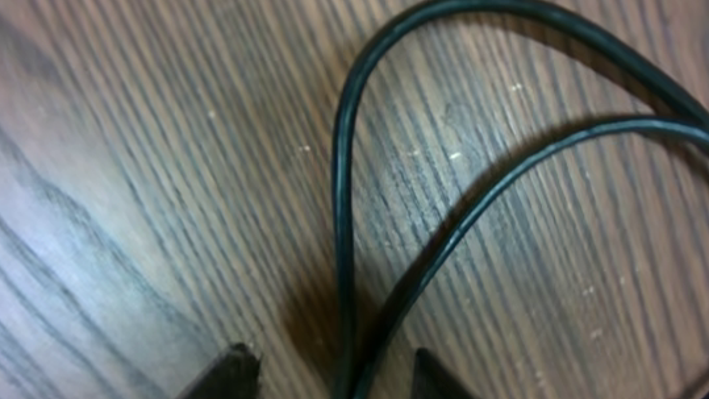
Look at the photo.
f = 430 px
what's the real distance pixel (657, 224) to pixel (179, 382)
13.7 cm.
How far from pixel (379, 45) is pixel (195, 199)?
6.0 cm.
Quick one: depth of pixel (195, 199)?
10.8 cm.
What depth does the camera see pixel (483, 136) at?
11.1 cm.
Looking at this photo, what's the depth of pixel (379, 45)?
10.4 cm.
